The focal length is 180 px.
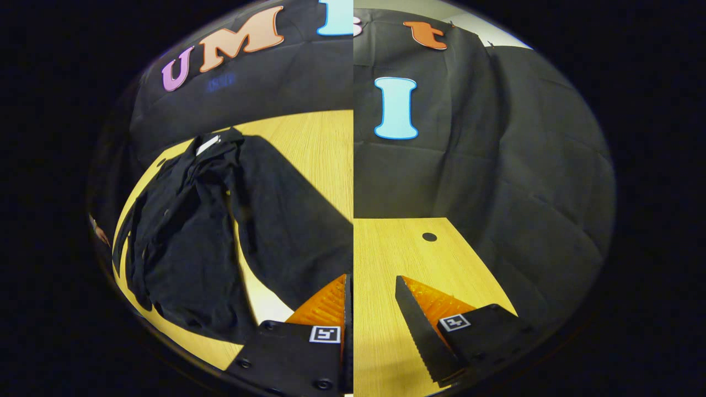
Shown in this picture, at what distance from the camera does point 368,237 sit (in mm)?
570

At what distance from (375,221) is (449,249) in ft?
0.951

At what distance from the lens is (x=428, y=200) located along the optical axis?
0.703 meters

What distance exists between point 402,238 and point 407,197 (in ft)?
0.715

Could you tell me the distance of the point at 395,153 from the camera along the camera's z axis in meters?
0.616

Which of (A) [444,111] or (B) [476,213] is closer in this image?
(A) [444,111]

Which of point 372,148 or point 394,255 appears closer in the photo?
point 394,255

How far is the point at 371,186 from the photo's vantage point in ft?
2.216

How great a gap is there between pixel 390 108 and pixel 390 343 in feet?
2.522

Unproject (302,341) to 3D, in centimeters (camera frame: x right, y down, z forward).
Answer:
(-1.8, 5.4, 5.1)

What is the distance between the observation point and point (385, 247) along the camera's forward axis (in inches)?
20.62

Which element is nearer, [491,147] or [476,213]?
[491,147]

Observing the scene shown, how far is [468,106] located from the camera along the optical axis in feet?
1.643

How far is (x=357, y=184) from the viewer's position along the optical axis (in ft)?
2.211

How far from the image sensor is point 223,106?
0.481 metres

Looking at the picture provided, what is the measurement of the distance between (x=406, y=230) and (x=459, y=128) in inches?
20.32

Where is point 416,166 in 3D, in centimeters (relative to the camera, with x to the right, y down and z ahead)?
(25.3, -21.2, 63.7)
